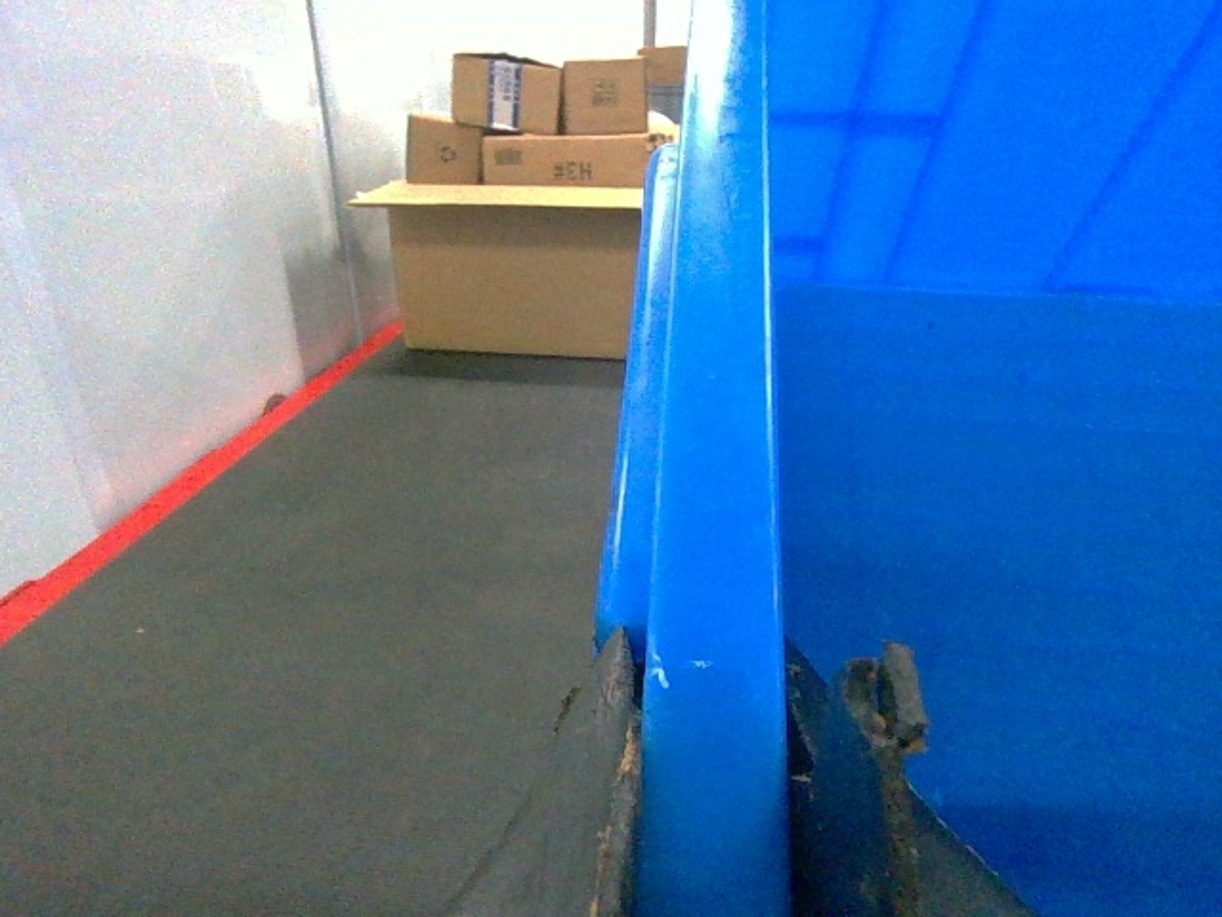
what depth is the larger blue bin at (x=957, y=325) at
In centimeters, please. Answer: 29.4 cm
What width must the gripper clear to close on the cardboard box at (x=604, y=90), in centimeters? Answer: 11.1 cm
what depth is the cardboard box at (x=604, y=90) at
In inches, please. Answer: 40.5 in
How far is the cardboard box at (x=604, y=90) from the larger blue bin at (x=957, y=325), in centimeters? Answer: 87.8 cm
